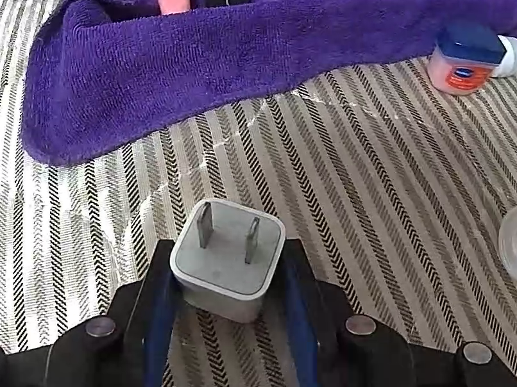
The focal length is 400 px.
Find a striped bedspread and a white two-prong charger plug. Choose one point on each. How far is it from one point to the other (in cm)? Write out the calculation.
Striped bedspread: pixel (43, 220), depth ≈ 13.6 cm
White two-prong charger plug: pixel (226, 264), depth ≈ 10.1 cm
Offset across the image ≈ 6.9 cm
Depth offset = 13.6 - 10.1 = 3.5 cm
Total distance = √(offset across the image² + depth offset²) = √(6.9² + 3.5²) = 7.7 cm
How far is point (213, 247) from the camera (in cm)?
10.4
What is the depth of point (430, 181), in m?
0.14
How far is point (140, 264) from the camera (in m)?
0.13
